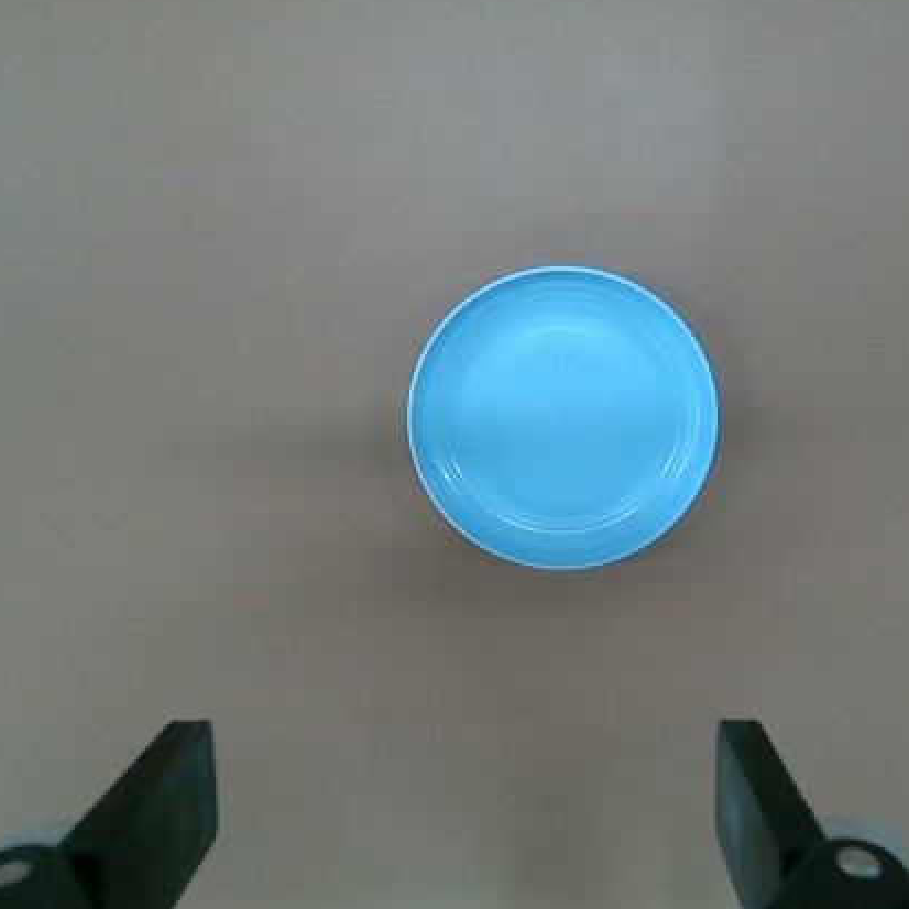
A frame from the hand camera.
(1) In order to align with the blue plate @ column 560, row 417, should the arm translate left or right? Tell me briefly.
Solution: To line up with the blue plate @ column 560, row 417, the gripper must shift right.
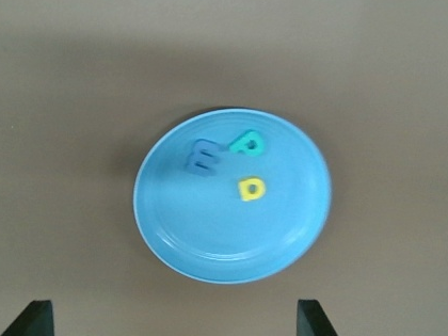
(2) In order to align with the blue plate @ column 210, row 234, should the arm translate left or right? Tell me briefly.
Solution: To line up with the blue plate @ column 210, row 234, the gripper must shift right.
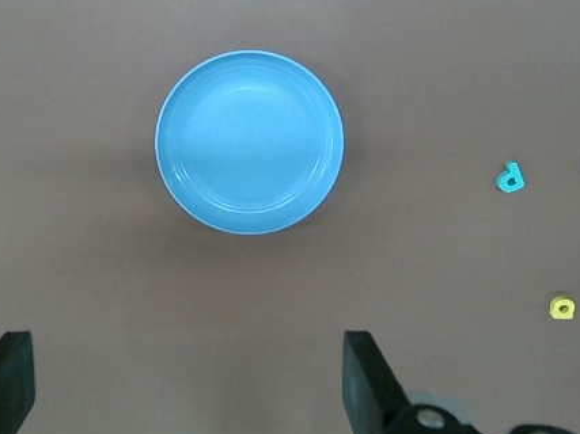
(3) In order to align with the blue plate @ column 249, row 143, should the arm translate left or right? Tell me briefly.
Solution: To line up with the blue plate @ column 249, row 143, the gripper must shift right.
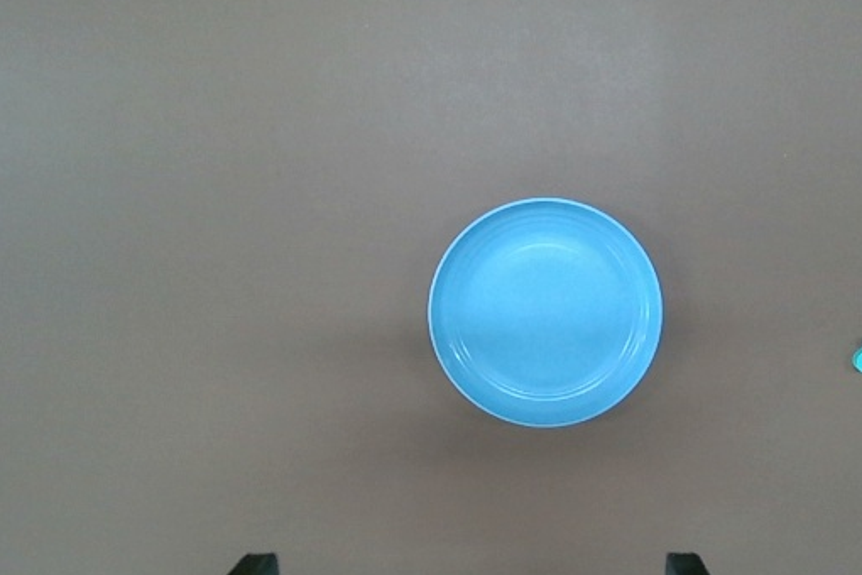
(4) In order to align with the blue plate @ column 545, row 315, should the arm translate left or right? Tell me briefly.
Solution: To line up with the blue plate @ column 545, row 315, the gripper must shift right.
